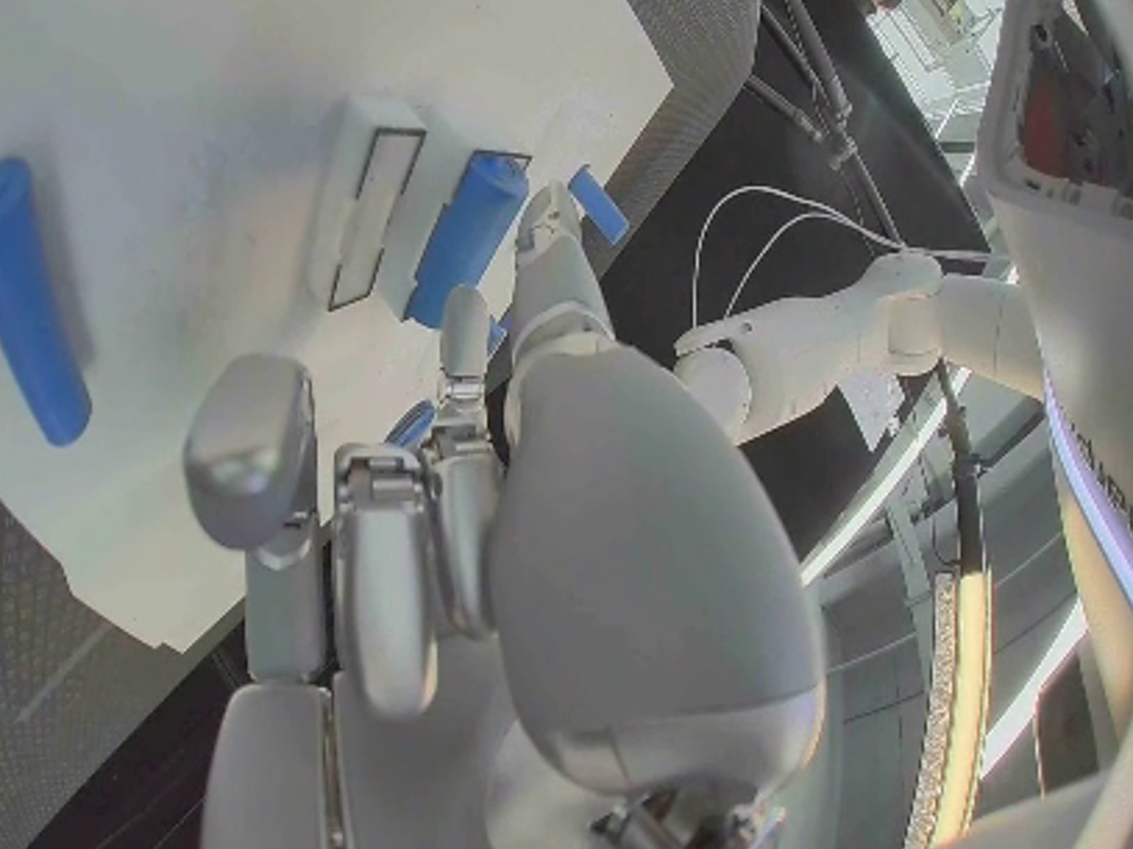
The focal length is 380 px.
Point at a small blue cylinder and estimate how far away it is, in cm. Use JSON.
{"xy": [491, 193], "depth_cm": 11.1}
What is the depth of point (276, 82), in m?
0.059
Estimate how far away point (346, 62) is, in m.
0.069
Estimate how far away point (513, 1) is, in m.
0.092
